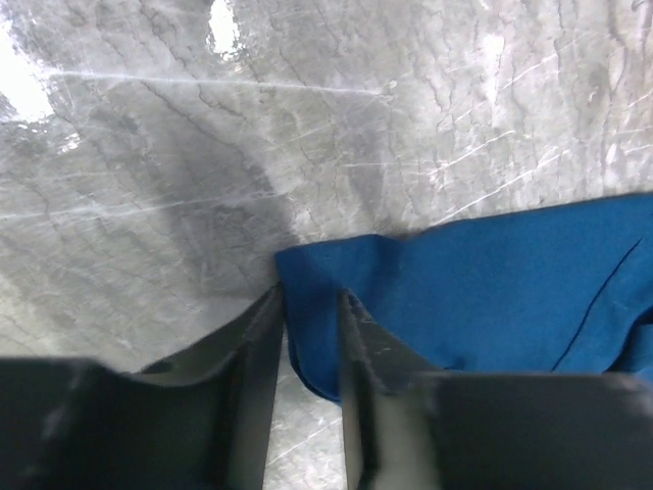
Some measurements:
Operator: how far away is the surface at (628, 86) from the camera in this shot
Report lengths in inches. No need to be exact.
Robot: Estimated at 7in.
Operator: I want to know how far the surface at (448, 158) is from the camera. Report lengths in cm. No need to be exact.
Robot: Maybe 15cm.
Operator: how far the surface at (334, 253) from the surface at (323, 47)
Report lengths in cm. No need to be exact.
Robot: That's roughly 7cm.
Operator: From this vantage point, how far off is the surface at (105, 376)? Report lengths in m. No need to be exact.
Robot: About 0.04m from the camera.
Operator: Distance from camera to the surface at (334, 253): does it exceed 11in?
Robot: No.
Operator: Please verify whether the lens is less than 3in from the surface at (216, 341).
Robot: No.
